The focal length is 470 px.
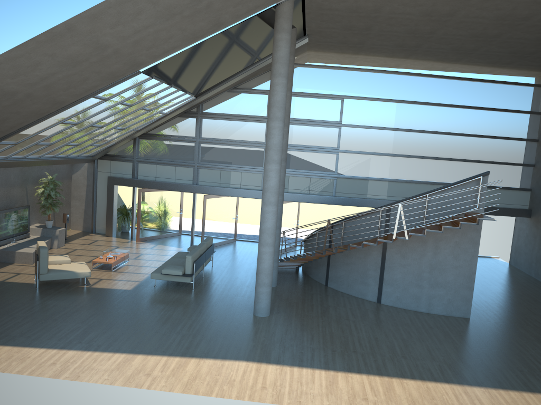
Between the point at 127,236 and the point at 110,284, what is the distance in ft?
20.1

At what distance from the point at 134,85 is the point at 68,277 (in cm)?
496

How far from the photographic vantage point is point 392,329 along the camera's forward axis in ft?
34.2

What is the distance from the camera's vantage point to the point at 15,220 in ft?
46.6

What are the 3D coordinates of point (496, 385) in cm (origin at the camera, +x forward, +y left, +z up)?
(814, -393, -319)

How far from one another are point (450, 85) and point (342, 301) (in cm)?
906

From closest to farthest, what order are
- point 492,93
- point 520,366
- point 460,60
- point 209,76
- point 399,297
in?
point 520,366, point 399,297, point 209,76, point 460,60, point 492,93

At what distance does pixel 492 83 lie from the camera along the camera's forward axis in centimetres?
1648

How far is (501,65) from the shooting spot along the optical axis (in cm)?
1579

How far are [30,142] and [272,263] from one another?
691 cm

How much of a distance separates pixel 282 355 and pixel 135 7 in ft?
21.2

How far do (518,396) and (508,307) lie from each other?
534cm

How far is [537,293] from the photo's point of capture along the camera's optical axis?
14206mm

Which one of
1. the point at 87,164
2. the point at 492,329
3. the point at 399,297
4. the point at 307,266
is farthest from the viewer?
the point at 87,164

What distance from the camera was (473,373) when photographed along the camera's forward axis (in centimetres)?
856

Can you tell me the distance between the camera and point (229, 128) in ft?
54.3

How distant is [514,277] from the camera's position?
52.9 feet

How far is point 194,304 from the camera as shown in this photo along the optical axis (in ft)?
36.3

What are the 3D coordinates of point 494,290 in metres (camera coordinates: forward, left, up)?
(14.27, -6.83, -2.68)

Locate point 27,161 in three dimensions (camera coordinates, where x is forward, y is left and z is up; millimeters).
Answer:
(13285, 6884, 1161)

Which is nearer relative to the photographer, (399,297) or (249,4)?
(249,4)

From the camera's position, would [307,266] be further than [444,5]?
Yes

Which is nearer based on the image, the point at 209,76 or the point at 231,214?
the point at 209,76
